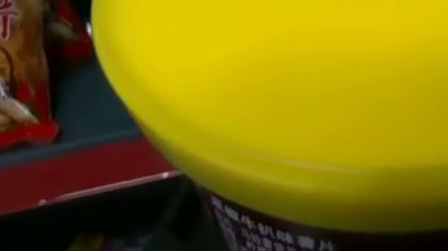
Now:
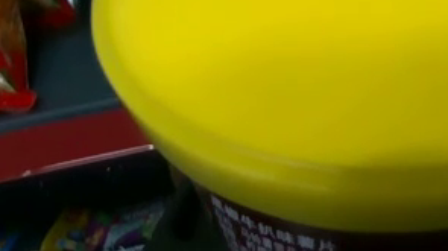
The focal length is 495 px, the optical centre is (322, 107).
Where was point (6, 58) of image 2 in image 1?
[31, 90]
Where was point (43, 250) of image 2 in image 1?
out of view
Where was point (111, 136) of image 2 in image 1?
[129, 164]
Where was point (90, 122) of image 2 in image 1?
[110, 151]
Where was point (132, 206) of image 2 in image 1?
[147, 229]
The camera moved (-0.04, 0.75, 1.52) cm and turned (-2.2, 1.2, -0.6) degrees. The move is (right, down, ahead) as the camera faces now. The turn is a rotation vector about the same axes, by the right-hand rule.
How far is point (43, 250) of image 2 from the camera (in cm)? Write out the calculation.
Match in image 1: out of view, so can't triangulate
Depth by eye ≈ 77.4 cm
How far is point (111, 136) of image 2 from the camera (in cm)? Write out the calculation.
Match in image 1: (129, 164)
Lens distortion: small
Corrected for the turn = (129, 164) rotated by (2.2, -1.2, 0.6) degrees = (117, 143)
Parallax in y = 143 - 136 = 7 px, too small to triangulate
Depth by eye ≈ 38.4 cm
